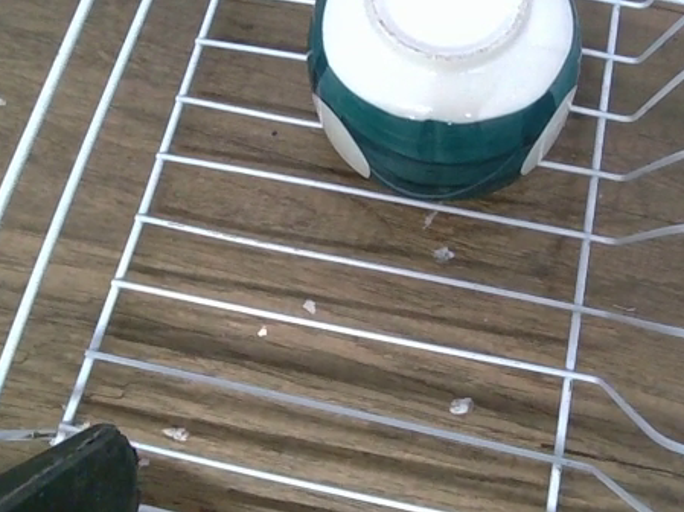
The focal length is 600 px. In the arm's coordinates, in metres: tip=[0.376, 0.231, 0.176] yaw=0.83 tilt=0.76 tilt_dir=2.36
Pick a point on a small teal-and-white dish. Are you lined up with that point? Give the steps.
Small teal-and-white dish: at (445, 51)
Going straight down, the gripper lands at: (397, 454)
Offset right in the image ≈ 0.014 m
Offset up in the image ≈ 0.133 m
Image right, in the arm's axes = (cos(yaw), sin(yaw)) = (cos(0.83), sin(0.83)) = (0.675, 0.738)
Image up, in the arm's axes = (-sin(yaw), cos(yaw)) = (-0.738, 0.675)
Move = offset right × image right + offset up × image up = 0.014 × (0.675, 0.738) + 0.133 × (-0.738, 0.675) = (-0.089, 0.100) m
New position = tip + move = (0.376, 0.231) + (-0.089, 0.100) = (0.287, 0.331) m
Length of the move = √((-0.089)² + 0.100²) = 0.134 m
Lined up (within 0.02 m)? 0.134 ≥ 0.02, so no
